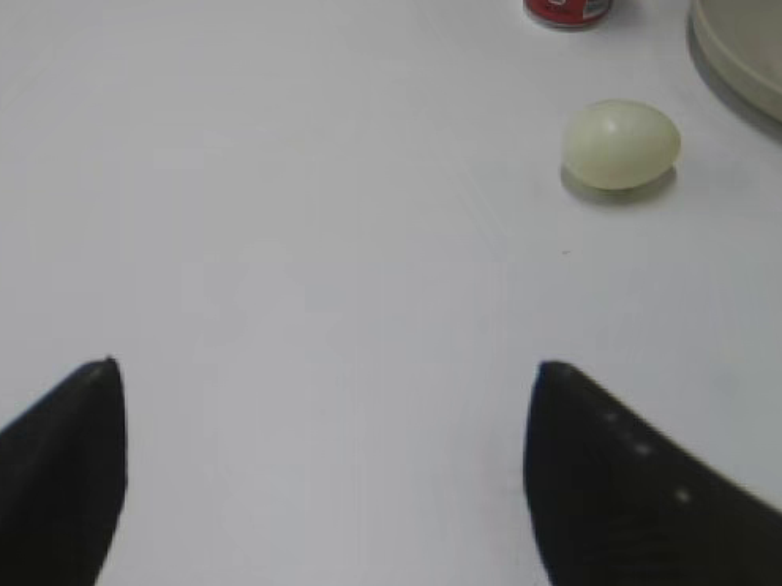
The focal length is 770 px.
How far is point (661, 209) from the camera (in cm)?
39.3
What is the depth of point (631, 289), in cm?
36.4
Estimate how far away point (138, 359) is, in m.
0.36
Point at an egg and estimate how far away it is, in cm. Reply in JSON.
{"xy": [623, 142], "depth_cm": 38.3}
